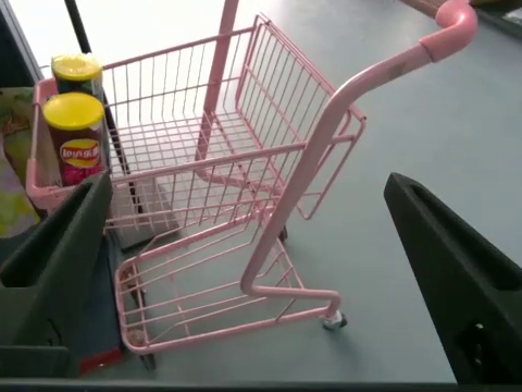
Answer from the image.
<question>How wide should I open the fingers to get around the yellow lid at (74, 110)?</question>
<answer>around 0.069 m</answer>
